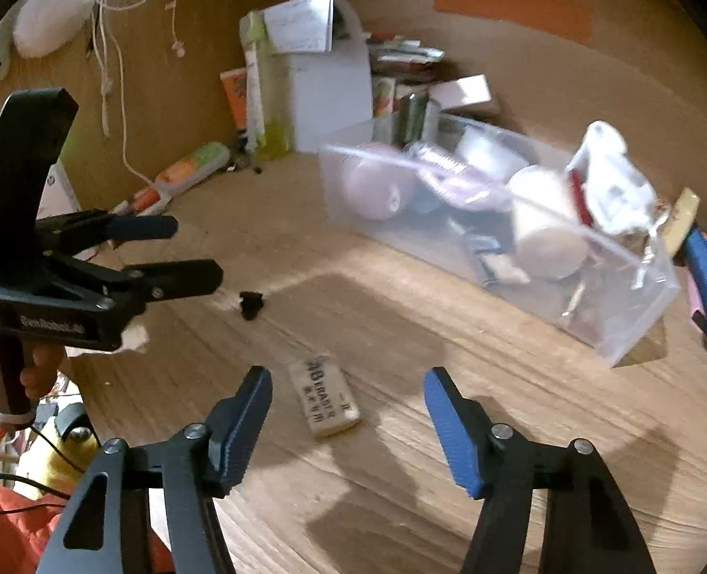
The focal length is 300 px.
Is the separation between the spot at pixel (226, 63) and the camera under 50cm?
Yes.

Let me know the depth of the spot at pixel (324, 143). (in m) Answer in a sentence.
Looking through the camera, the spot at pixel (324, 143) is about 0.193m away.

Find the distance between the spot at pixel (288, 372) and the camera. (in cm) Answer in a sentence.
Seen from the camera, the spot at pixel (288, 372) lies at a depth of 15.1cm.

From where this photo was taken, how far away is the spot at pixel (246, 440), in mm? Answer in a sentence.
From where the picture was taken, the spot at pixel (246, 440) is about 76mm away.

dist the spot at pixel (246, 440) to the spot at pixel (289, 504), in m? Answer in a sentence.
A straight line from the spot at pixel (246, 440) to the spot at pixel (289, 504) would be 0.056m long.

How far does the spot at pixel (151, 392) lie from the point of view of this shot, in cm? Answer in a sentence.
The spot at pixel (151, 392) has a depth from the camera of 13.8cm.

